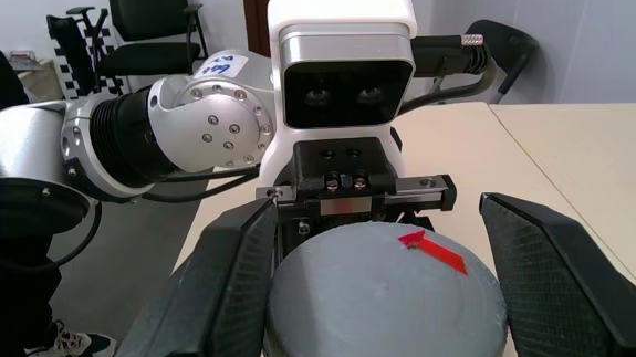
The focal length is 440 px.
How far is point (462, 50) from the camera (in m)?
0.167
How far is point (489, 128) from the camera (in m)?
0.639
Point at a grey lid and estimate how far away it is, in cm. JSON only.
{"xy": [387, 339], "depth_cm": 7.5}
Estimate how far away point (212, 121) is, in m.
0.238
